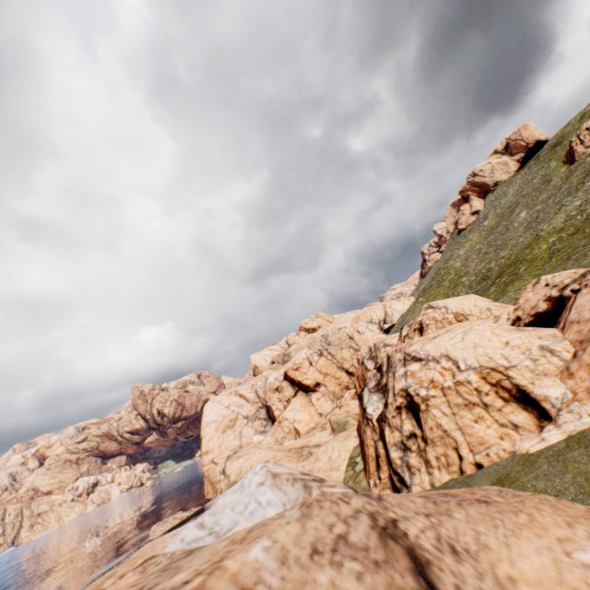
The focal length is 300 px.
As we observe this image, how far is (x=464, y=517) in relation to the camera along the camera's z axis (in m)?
5.14

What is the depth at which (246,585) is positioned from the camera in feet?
11.1

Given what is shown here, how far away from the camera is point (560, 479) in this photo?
8.91 metres

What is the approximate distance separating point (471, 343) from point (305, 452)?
23.3m

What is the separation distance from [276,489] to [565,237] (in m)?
48.3

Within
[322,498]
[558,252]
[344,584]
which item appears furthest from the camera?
[558,252]

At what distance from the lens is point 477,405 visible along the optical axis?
13.3 metres

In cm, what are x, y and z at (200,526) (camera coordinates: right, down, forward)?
(-212, 520, 662)

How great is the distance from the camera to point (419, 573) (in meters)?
3.68

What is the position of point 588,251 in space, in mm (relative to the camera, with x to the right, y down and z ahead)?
(26329, -3927, 26453)

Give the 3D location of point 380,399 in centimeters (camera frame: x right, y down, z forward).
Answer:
(593, 728, 2052)

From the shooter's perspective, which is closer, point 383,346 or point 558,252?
point 558,252

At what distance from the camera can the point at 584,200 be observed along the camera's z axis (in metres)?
43.0

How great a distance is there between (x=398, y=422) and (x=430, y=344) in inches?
185

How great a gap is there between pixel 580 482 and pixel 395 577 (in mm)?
8547

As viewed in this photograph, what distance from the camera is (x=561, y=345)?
12.7 m

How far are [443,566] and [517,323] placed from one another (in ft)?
67.1

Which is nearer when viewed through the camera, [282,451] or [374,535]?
[374,535]

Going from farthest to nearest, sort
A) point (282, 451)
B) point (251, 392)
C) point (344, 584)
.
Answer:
point (251, 392), point (282, 451), point (344, 584)

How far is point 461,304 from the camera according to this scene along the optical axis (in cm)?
2891

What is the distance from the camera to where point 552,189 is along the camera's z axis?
61.4 metres

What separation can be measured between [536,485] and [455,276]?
69711 mm

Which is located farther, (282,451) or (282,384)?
(282,384)
